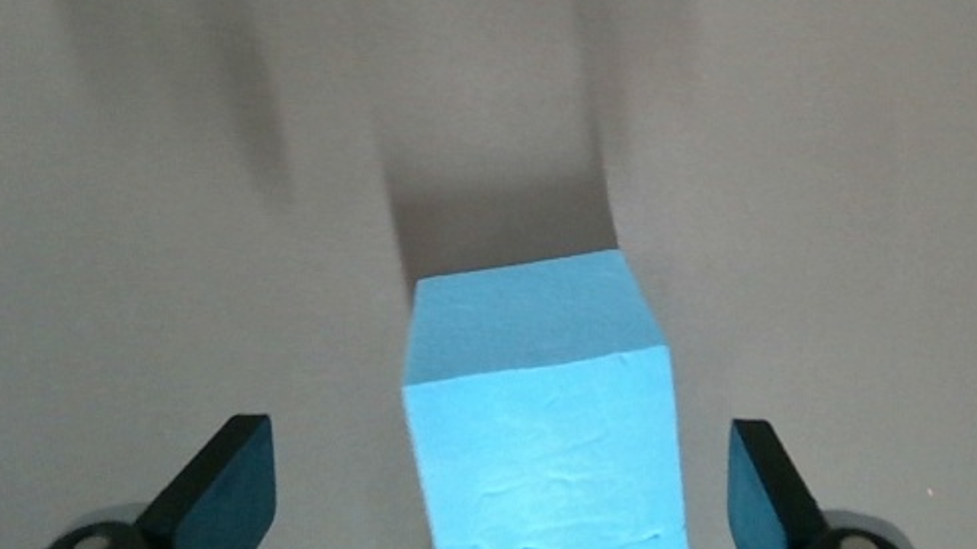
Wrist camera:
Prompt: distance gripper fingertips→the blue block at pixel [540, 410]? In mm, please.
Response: 15 millimeters.

